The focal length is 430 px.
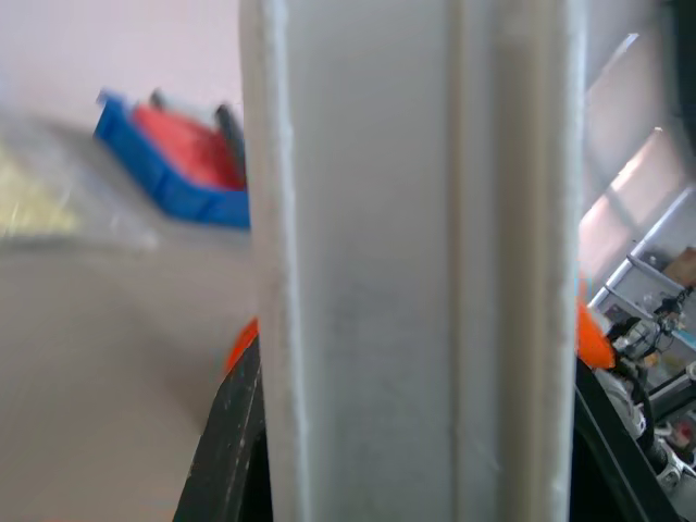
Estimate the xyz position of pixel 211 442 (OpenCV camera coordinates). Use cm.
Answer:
(-2.0, 2.7, 6.3)

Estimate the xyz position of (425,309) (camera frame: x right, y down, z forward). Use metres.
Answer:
(0.010, 0.006, 0.058)

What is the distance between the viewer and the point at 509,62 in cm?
5.5

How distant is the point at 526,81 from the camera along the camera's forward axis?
0.055m

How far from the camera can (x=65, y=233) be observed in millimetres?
399

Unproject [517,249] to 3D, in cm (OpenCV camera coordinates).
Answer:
(2.3, -0.2, 5.8)

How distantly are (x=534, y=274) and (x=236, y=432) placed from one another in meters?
0.048

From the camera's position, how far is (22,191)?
0.410m

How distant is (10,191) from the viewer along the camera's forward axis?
399 millimetres

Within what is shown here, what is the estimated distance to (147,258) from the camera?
44.7 cm

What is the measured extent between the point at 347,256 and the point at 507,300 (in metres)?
0.023

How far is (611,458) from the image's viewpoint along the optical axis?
6.1 centimetres

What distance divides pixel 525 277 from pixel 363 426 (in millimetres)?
30

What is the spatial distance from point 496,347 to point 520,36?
0.041 m

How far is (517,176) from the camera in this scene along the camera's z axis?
0.057 metres

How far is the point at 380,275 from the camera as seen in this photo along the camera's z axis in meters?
0.057

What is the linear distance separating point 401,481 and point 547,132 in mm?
51
